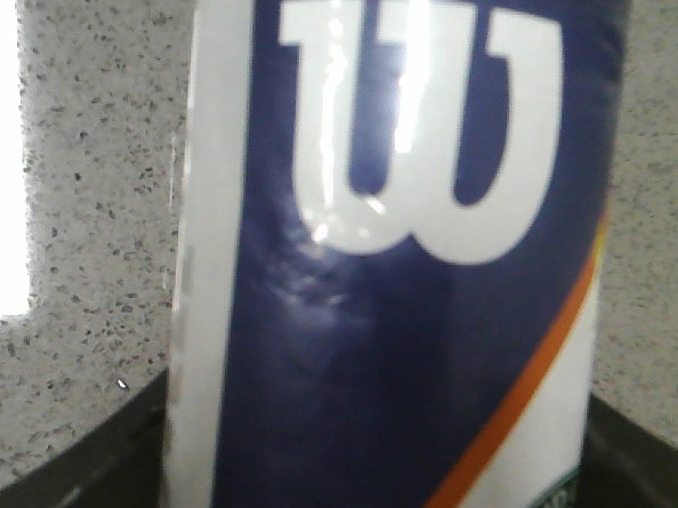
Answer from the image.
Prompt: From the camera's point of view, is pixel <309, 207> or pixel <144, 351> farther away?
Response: pixel <144, 351>

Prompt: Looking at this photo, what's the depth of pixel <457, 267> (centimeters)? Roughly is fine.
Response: 7

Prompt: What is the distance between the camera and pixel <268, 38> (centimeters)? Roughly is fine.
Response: 6

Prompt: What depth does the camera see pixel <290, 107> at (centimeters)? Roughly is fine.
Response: 6

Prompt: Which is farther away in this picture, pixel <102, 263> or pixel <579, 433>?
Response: pixel <102, 263>

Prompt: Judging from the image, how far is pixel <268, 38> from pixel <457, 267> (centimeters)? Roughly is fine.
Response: 3

